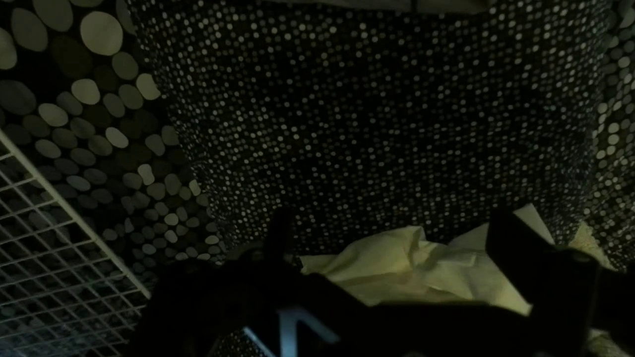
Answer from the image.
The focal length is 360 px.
Point to a crumpled white cloth, then give the depth in cm. Write null for anything that's not in the picture.
Answer:
x=412, y=263, 34.4 cm
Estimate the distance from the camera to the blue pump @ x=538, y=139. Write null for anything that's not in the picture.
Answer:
null
